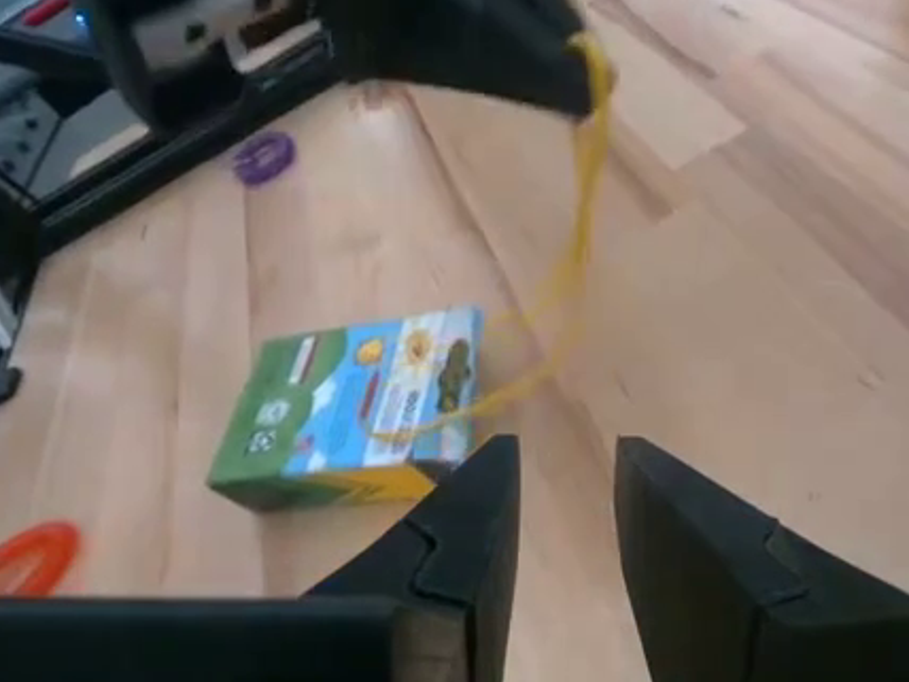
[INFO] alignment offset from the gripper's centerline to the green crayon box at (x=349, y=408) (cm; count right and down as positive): [-7.5, 6.3]
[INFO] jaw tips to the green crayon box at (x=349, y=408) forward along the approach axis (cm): 14.9
